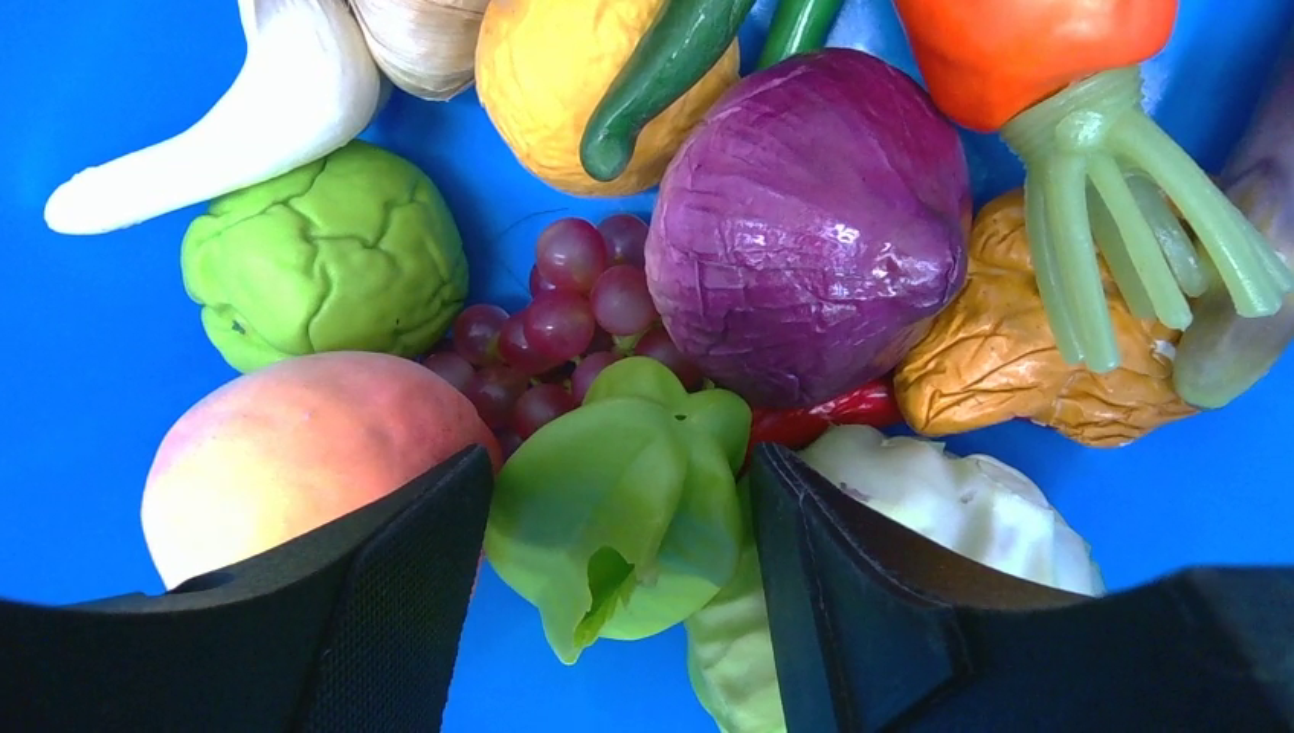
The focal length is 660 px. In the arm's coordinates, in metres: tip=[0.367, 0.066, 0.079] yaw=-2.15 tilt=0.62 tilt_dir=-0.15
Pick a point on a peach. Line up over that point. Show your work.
Peach: at (316, 434)
Spot straight below the gripper: (620, 456)
Error right in the image ≈ -0.050 m
Error up in the image ≈ 0.014 m
Image right, in the arm's axes = (cos(yaw), sin(yaw)) = (cos(-2.15), sin(-2.15)) = (-0.547, -0.837)
Image up, in the arm's axes = (-sin(yaw), cos(yaw)) = (0.837, -0.547)
Move = error right * image right + error up * image up = -0.050 * (-0.547, -0.837) + 0.014 * (0.837, -0.547) = (0.039, 0.034) m
Target = tip + move = (0.367, 0.066) + (0.039, 0.034) = (0.406, 0.100) m
Distance to move = sqrt(0.039^2 + 0.034^2) = 0.052 m
Lined up before moving (within 0.02 m)? 0.052 >= 0.02, so no
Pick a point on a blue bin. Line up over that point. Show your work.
Blue bin: at (119, 67)
Spot straight below the gripper: (620, 456)
Error right in the image ≈ -0.119 m
Error up in the image ≈ 0.083 m
Image right, in the arm's axes = (cos(yaw), sin(yaw)) = (cos(-2.15), sin(-2.15)) = (-0.547, -0.837)
Image up, in the arm's axes = (-sin(yaw), cos(yaw)) = (0.837, -0.547)
Move = error right * image right + error up * image up = -0.119 * (-0.547, -0.837) + 0.083 * (0.837, -0.547) = (0.135, 0.054) m
Target = tip + move = (0.367, 0.066) + (0.135, 0.054) = (0.502, 0.120) m
Distance to move = sqrt(0.135^2 + 0.054^2) = 0.145 m
Lined up before moving (within 0.02 m)? 0.145 >= 0.02, so no
